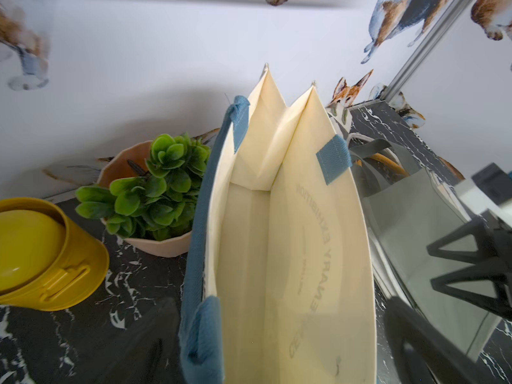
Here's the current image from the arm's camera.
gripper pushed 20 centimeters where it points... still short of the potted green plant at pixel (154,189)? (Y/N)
N
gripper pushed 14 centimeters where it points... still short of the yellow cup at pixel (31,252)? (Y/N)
N
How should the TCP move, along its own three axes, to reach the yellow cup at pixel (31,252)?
It's 0.232 meters to the left, 0.052 meters down and 0.089 meters forward.
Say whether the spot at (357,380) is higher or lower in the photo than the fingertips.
In the photo, the spot at (357,380) appears lower than the fingertips.
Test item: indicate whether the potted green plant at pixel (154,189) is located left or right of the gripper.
Left, that's it.
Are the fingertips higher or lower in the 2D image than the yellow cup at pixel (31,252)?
In the 2D image, the fingertips appear lower than the yellow cup at pixel (31,252).
